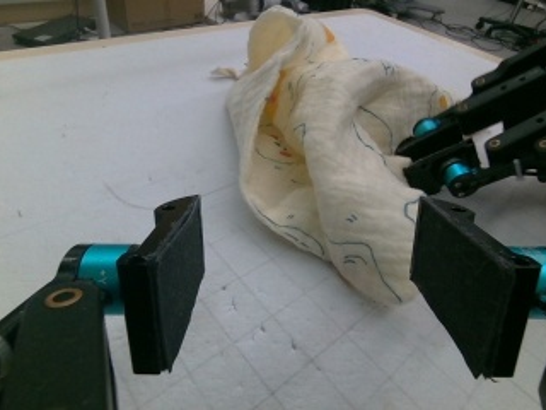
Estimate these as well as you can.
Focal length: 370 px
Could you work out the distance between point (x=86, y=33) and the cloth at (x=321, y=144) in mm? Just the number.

2220

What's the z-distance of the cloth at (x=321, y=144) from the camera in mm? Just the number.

182

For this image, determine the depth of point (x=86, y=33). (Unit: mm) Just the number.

1950

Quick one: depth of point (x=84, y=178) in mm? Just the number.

207

